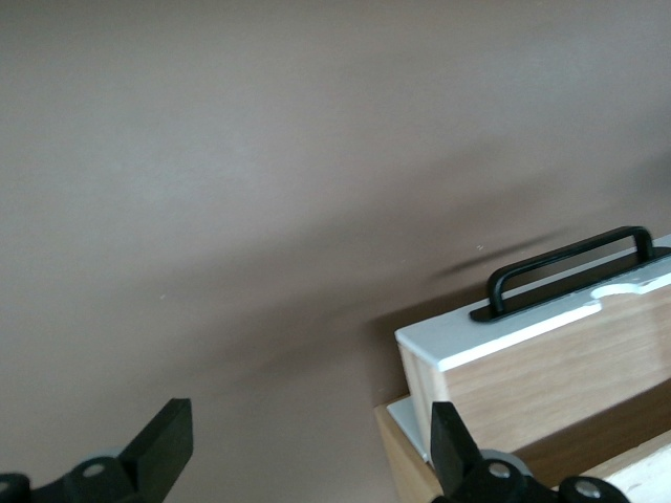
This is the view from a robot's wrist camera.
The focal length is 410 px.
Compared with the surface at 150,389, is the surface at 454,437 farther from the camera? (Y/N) N.
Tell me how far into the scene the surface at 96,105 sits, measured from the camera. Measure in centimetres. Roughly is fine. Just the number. 37
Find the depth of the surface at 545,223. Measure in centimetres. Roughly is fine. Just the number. 51
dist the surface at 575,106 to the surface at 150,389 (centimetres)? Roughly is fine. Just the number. 59
